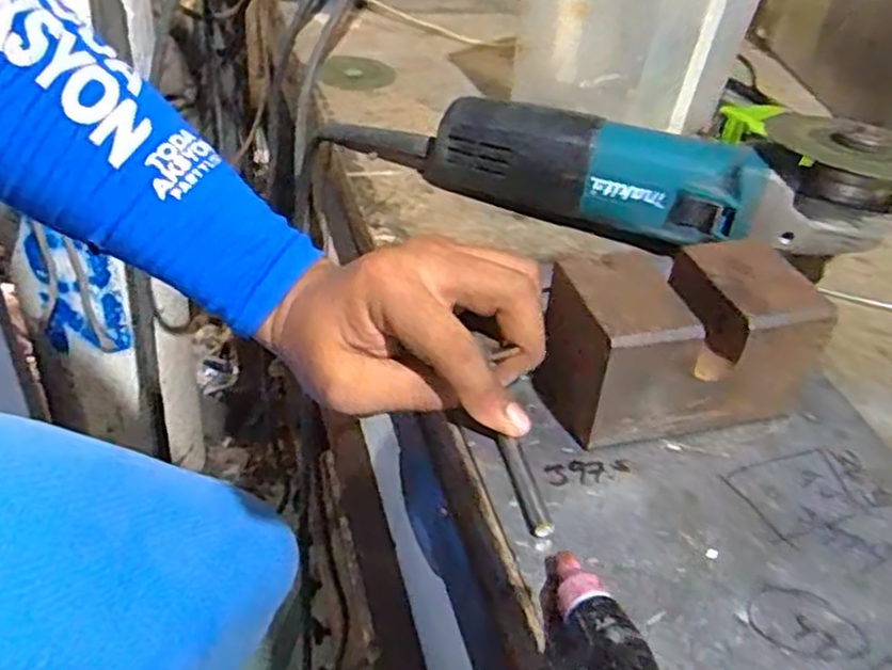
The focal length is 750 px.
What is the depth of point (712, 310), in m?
0.313
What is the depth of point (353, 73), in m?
0.641
